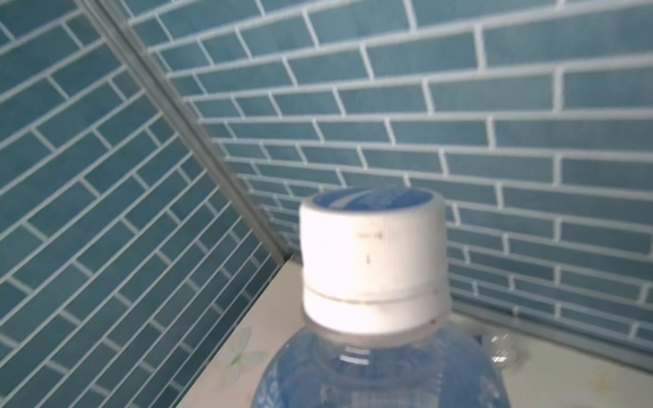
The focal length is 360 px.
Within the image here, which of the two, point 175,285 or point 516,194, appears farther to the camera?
point 175,285

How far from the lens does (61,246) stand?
61.7 centimetres

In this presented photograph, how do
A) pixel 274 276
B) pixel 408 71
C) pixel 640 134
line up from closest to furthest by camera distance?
pixel 640 134, pixel 408 71, pixel 274 276

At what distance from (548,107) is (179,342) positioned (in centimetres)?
75.5

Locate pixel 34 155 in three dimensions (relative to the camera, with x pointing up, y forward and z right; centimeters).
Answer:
(6.1, 58.8, -40.9)

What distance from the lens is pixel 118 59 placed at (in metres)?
0.653

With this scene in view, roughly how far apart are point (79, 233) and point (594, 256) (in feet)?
2.439

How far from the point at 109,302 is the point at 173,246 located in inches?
5.23

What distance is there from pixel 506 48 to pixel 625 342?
1.396 ft

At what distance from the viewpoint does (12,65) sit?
0.569 metres

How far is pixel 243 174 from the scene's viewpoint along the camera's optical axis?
772 mm

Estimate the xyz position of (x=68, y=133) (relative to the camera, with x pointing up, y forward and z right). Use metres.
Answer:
(0.095, 0.613, -0.380)

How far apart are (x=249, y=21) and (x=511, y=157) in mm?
341

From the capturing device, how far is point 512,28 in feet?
0.926

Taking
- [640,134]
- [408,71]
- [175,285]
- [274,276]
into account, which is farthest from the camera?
[274,276]

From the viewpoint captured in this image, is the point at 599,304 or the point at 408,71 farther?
the point at 599,304

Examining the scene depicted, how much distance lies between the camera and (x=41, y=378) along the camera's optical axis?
0.610 m

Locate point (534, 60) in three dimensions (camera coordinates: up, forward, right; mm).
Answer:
(112, 287, 175)

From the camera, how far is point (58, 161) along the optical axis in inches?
23.94

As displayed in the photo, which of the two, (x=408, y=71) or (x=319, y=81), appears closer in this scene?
(x=408, y=71)

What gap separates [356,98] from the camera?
1.445ft

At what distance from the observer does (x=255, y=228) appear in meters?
0.858

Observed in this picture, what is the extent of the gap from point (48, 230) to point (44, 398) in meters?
0.250
